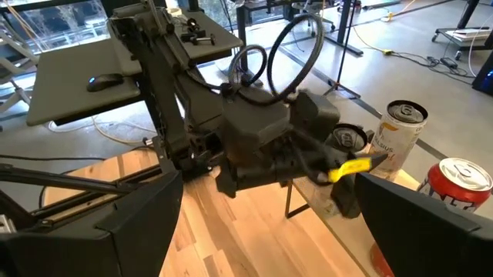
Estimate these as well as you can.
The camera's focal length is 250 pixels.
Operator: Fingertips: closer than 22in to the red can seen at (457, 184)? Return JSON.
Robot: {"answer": true}
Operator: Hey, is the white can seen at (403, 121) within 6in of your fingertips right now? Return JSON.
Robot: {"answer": false}
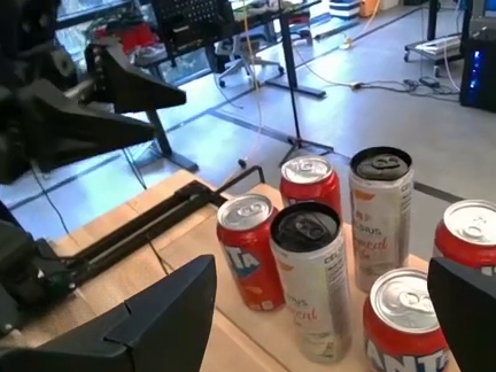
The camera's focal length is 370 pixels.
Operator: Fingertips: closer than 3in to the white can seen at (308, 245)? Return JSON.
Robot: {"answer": false}
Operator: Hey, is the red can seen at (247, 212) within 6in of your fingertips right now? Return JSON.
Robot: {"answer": false}
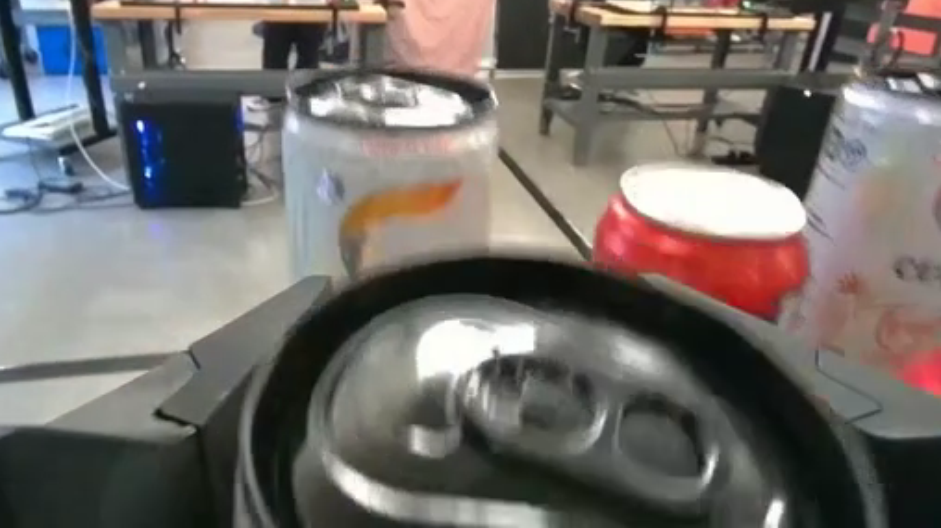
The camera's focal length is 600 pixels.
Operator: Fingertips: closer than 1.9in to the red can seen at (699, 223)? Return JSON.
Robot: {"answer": false}
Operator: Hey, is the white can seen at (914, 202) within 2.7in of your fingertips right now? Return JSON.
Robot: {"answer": false}
